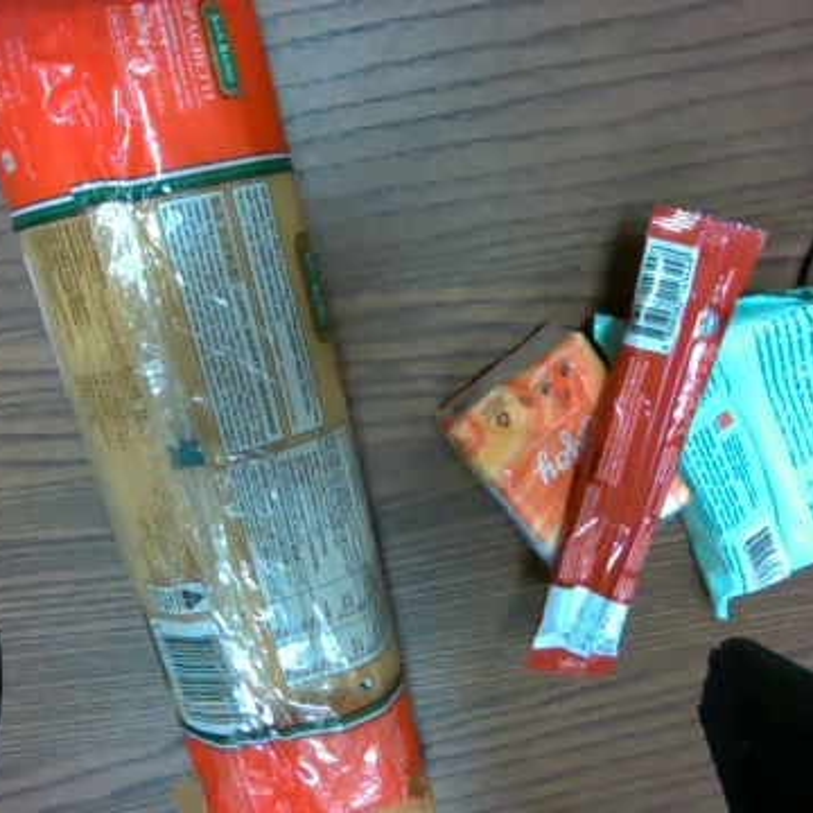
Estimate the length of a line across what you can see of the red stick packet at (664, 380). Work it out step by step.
True size ≈ 15.6 cm
Edges: (582, 673), (711, 217)
Apparent size = √((711 − 582)² + (673 − 217)²) = 474 px
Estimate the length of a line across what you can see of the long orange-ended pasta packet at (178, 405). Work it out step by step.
True size ≈ 8.1 cm
Edges: (85, 437), (333, 353)
Apparent size = √((333 − 85)² + (437 − 353)²) = 262 px
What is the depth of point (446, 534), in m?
0.270
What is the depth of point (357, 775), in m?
0.252
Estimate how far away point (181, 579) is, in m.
0.231
